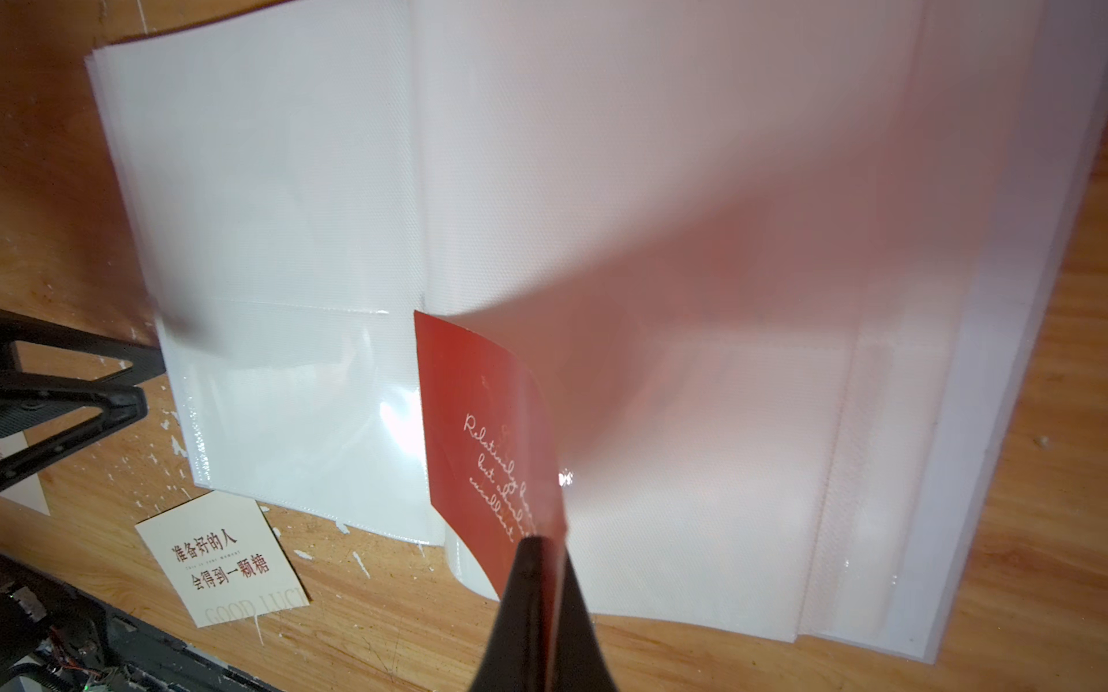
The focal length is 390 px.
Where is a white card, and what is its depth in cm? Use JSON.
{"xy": [213, 546], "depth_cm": 28.6}
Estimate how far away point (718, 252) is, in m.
0.14
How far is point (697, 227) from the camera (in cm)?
14.2
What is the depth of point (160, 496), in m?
0.29
